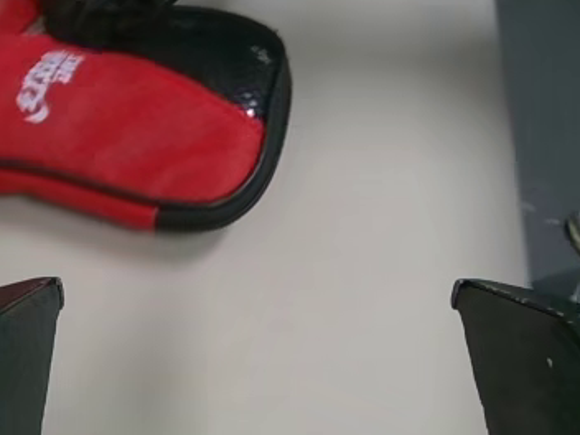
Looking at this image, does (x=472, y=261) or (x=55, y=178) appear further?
(x=472, y=261)

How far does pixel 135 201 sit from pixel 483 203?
0.146 m

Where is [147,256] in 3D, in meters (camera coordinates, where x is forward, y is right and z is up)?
(0.216, -0.049, -0.013)

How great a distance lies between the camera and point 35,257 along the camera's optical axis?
204mm

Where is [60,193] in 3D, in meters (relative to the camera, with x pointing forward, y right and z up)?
(0.205, -0.075, 0.008)

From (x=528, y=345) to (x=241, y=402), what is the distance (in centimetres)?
12.0

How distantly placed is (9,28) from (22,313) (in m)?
0.206

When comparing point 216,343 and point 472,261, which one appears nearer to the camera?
point 216,343

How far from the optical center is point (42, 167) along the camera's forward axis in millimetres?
204

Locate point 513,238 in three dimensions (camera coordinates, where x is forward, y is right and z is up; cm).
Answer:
(27.0, 8.8, -0.9)

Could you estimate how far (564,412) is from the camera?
0.251 ft

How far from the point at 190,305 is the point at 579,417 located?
0.150 metres

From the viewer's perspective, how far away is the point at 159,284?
0.211m

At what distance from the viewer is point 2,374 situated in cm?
6.9

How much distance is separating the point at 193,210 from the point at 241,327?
4.1 centimetres

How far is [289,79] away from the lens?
0.256m

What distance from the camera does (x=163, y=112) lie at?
0.220m

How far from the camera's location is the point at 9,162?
203 millimetres

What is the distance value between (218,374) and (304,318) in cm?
3.8

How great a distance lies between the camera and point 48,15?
0.841 ft
